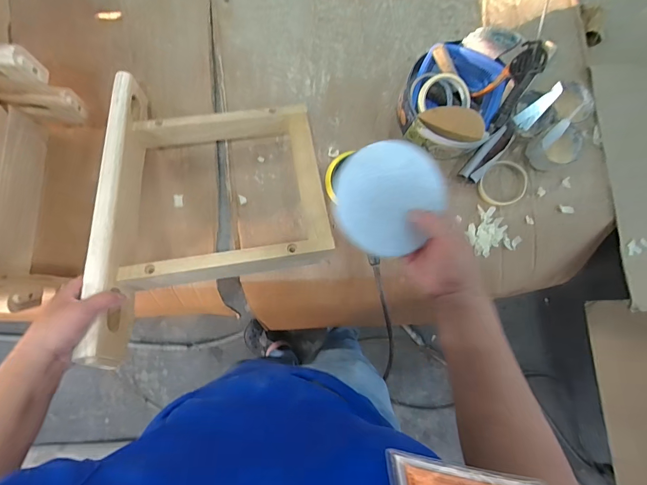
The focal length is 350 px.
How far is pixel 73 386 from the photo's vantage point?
4.149ft

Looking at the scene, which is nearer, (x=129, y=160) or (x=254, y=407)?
(x=254, y=407)

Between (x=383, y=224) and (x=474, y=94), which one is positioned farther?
(x=474, y=94)

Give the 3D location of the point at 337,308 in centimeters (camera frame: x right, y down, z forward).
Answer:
(2.9, 13.5, 71.5)

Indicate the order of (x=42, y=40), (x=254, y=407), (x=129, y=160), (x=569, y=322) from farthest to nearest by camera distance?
1. (x=569, y=322)
2. (x=42, y=40)
3. (x=129, y=160)
4. (x=254, y=407)

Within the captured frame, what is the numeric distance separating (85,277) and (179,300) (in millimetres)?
255

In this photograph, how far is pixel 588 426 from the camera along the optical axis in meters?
1.213

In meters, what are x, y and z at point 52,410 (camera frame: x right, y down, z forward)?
(-0.960, 0.595, 1.239)

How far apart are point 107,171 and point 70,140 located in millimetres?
217

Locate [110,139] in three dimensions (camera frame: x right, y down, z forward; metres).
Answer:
(-0.331, -0.159, 0.542)

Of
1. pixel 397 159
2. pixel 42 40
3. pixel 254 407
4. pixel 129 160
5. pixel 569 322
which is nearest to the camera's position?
pixel 254 407

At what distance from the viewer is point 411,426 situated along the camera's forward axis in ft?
4.046

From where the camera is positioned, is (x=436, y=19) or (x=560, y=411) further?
(x=560, y=411)

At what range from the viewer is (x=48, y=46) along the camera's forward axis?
640mm

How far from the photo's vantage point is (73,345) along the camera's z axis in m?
0.389

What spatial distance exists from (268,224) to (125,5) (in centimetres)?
51.4

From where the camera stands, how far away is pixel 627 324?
750 millimetres

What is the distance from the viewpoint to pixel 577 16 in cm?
71.8

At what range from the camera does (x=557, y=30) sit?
0.717 m

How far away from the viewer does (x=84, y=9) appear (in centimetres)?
67.3

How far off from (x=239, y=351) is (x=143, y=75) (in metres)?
0.943

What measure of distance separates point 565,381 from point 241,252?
136.9 centimetres

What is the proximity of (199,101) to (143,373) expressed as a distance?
1.054 meters
